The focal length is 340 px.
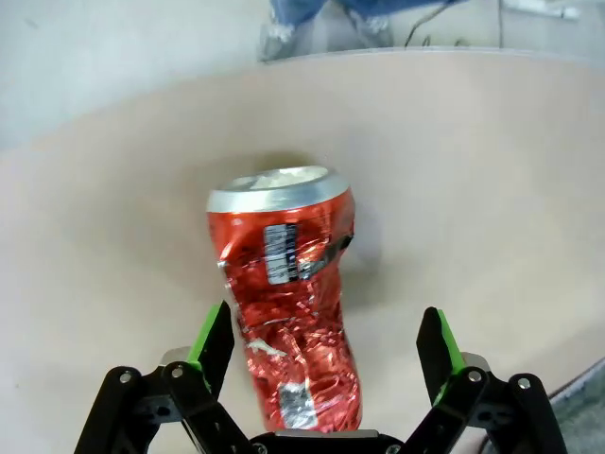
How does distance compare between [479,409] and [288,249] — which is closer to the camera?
[479,409]

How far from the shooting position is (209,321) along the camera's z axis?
0.130 m

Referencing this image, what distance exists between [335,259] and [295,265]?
0.055 feet

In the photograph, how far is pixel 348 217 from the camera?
13.4 centimetres

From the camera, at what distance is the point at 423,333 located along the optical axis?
5.43 inches

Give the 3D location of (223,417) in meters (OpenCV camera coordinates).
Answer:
(-0.019, 0.049, 0.082)

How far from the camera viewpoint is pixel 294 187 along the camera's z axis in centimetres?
12.4

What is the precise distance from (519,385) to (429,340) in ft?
0.157

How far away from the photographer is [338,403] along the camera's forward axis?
13.1cm

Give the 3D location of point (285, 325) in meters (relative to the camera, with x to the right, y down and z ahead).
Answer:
(-0.004, 0.036, 0.133)

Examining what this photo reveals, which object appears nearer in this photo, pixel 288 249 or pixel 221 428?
pixel 221 428

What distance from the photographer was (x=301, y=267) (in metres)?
0.128

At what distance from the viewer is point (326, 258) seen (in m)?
0.130

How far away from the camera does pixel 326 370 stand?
131mm

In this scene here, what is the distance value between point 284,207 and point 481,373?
8.8 cm

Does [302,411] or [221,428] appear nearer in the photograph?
[221,428]

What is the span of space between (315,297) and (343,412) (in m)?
0.053

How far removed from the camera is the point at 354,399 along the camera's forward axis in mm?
135

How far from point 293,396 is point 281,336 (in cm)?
2.7

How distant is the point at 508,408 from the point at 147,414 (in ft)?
0.375

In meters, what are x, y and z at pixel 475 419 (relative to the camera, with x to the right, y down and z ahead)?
(0.058, 0.060, 0.089)
